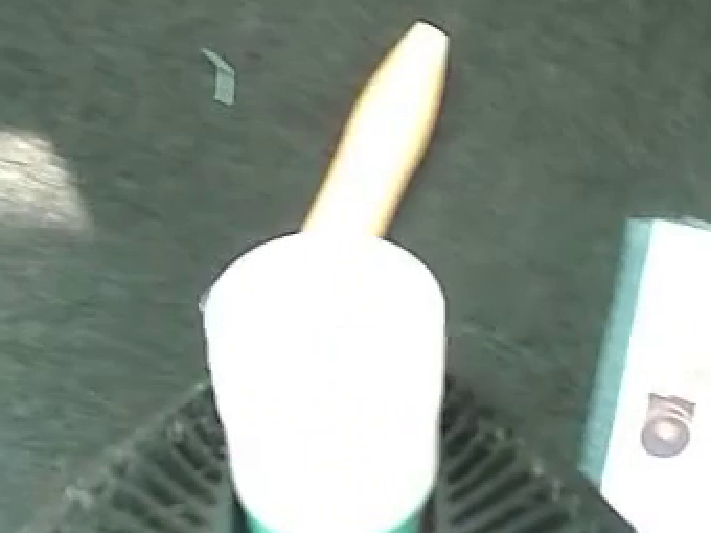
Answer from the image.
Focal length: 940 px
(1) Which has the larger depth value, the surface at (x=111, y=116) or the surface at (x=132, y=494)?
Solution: the surface at (x=111, y=116)
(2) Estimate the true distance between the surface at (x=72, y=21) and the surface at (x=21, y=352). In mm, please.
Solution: approx. 58 mm
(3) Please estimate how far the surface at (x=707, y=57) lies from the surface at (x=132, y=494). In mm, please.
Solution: approx. 124 mm
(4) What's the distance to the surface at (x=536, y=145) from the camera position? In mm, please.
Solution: approx. 166 mm
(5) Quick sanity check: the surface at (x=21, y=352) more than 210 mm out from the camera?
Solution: no
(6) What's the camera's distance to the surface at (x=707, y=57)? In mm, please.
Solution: approx. 167 mm
